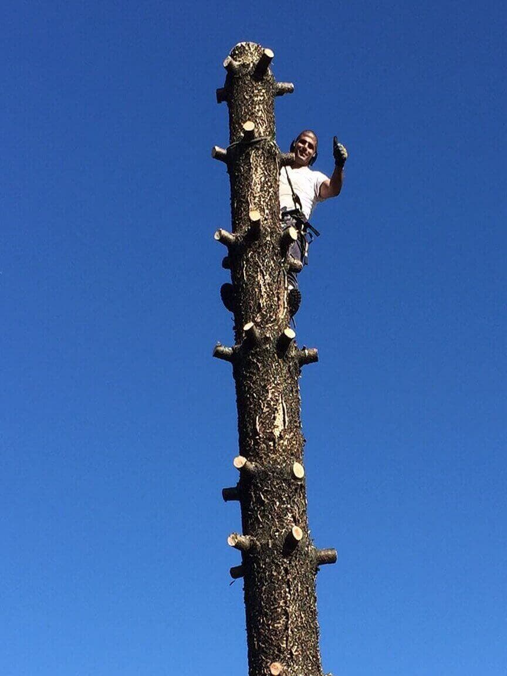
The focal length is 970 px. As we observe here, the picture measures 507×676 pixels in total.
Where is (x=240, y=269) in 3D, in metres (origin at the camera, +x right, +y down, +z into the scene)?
(-0.09, -0.46, 6.55)

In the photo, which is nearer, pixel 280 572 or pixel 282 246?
pixel 280 572

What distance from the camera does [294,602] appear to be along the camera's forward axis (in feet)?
18.4

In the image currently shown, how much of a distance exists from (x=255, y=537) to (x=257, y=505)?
0.66 ft

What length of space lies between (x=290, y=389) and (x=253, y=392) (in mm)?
244

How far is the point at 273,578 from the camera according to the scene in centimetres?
563

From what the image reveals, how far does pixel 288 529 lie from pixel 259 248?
194cm

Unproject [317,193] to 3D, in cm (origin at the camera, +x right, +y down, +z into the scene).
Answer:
(55, -125, 839)

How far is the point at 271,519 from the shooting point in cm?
578

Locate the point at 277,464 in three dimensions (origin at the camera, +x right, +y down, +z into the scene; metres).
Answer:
(0.15, 0.77, 5.91)

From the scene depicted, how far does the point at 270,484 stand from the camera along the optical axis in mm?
5852

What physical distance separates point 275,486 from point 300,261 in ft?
6.98

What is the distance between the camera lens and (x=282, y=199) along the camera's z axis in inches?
315

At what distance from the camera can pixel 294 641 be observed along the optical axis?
5516 millimetres

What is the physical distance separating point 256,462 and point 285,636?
1.04m

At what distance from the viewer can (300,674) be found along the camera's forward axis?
5.46 m

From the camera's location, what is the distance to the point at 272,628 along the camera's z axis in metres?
5.55

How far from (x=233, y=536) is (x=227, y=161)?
9.22 ft

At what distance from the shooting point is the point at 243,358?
624 cm

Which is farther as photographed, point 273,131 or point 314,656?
point 273,131
